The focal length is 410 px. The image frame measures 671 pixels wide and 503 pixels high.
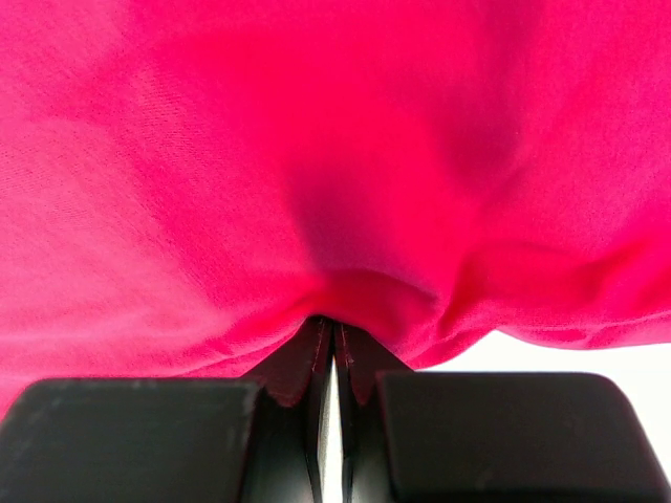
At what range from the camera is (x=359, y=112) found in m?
0.093

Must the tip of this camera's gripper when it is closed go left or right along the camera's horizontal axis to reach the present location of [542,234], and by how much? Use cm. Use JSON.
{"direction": "right", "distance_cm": 5.8}

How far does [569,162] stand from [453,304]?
0.052 m

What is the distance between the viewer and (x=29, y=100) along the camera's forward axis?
9.0cm

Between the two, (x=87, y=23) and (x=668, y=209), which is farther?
(x=668, y=209)

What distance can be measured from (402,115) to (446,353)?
8.9 cm

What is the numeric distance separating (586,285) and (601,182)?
3.6cm

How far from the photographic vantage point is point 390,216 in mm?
109

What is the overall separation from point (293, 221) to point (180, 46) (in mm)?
47

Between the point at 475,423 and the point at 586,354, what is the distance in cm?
17.1

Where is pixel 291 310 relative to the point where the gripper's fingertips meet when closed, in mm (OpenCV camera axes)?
(-12, -3, -26)

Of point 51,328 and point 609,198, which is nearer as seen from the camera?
point 609,198

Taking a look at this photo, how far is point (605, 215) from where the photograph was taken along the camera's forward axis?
0.108m

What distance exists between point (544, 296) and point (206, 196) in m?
0.102

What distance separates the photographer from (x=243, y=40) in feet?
0.271

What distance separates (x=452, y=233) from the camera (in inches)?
4.49

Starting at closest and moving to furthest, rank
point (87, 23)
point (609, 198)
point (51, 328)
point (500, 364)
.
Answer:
point (87, 23) → point (609, 198) → point (51, 328) → point (500, 364)

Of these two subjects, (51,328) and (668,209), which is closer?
(668,209)

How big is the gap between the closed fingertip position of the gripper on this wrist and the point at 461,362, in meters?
0.065

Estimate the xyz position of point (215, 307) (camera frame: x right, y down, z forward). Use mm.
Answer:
(-35, 17, 123)

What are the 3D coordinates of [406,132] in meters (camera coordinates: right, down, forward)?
(0.017, -0.027, 0.096)

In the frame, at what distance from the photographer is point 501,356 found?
16.9cm

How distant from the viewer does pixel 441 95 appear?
0.089 meters

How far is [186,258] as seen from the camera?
11.3 centimetres

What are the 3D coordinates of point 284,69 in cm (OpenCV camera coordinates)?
(-1.0, -3.8, 8.7)

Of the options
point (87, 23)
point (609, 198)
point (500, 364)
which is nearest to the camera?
point (87, 23)

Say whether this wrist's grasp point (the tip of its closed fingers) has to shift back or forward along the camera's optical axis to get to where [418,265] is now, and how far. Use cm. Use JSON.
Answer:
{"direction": "back", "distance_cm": 3.1}
